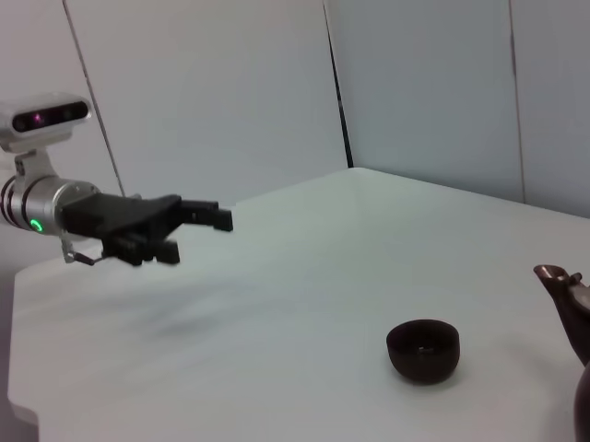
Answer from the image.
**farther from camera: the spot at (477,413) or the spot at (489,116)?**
The spot at (489,116)

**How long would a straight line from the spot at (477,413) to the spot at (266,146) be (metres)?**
0.667 m

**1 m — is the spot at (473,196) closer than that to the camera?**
Yes

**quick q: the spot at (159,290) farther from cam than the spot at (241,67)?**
No

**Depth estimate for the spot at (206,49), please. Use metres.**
0.871 m

